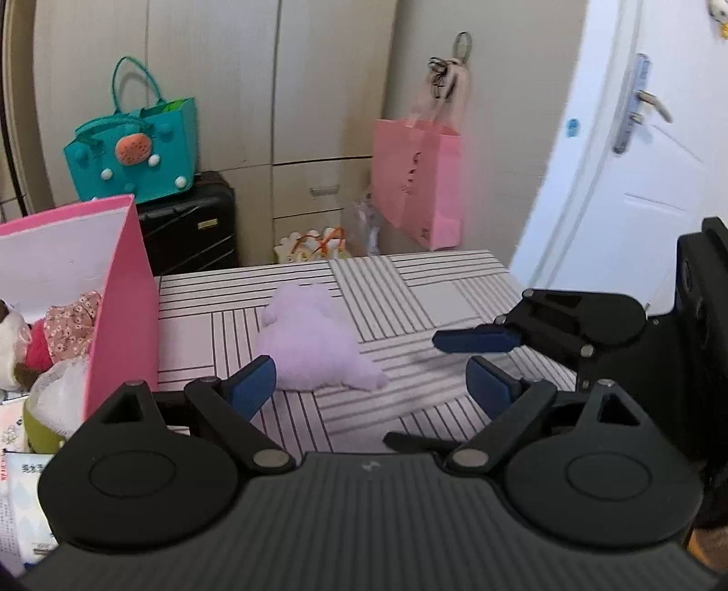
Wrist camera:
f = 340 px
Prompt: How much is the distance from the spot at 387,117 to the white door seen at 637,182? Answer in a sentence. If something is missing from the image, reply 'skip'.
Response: The estimated distance from the white door seen at 637,182 to the spot at 387,117 is 0.759 m.

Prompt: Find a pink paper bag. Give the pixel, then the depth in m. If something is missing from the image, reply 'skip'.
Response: 419,177, 0.738 m

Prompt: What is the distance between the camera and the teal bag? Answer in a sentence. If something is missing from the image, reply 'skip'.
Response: The distance from the camera to the teal bag is 0.550 m.

